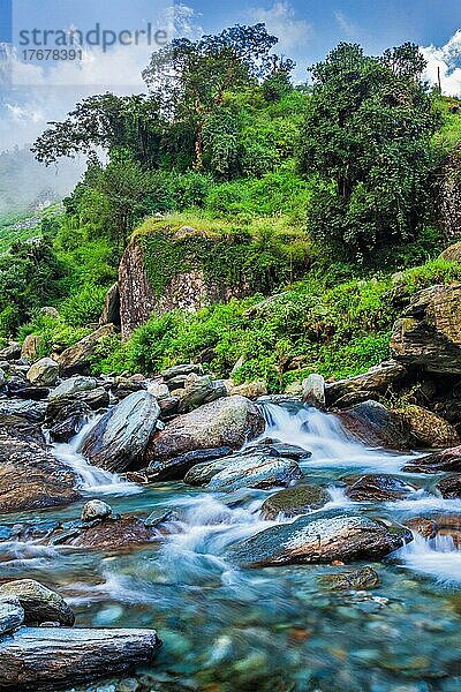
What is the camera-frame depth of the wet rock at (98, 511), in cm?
591.4
